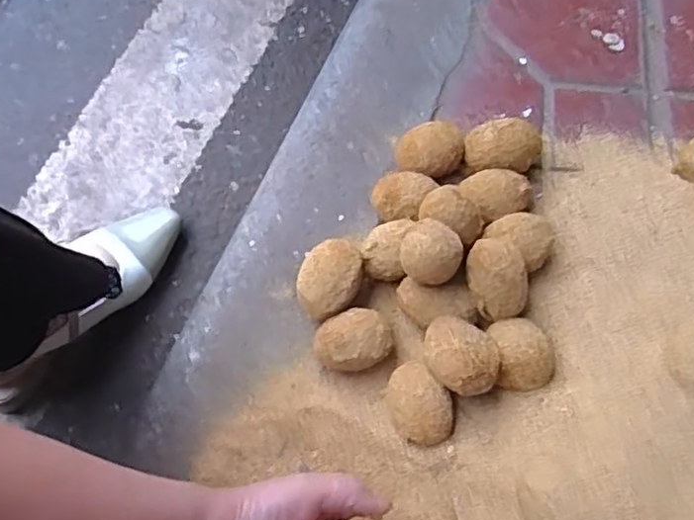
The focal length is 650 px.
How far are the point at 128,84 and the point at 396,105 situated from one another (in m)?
0.335

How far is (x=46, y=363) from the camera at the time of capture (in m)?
0.638

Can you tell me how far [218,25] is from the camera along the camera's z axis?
788 millimetres

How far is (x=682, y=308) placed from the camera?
0.486 m

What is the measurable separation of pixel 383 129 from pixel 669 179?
26.2cm

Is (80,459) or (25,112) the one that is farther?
(25,112)

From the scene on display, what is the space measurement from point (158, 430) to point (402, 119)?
353 mm

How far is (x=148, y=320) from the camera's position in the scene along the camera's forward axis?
654 millimetres

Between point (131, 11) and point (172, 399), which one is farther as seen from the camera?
point (131, 11)

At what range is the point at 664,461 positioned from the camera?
43.4 cm

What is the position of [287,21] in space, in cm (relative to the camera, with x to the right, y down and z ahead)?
(-7.4, -29.8, 80.1)

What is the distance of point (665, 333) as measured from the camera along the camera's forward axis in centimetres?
48.0

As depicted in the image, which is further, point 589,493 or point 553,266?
point 553,266

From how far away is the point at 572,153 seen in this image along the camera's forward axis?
0.609m

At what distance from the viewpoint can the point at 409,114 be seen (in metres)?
0.623

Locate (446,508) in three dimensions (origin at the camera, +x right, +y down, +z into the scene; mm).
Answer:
(70, 176, 462)

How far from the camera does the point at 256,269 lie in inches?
22.02

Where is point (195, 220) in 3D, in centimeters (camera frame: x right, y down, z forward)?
(-16.3, -4.2, 69.7)

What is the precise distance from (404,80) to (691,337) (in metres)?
0.347

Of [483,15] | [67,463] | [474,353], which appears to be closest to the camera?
[67,463]

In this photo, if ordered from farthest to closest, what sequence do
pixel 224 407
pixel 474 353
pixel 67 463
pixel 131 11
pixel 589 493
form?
pixel 131 11
pixel 224 407
pixel 474 353
pixel 589 493
pixel 67 463

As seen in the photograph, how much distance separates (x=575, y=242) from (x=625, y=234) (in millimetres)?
40

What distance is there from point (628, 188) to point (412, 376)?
268 millimetres
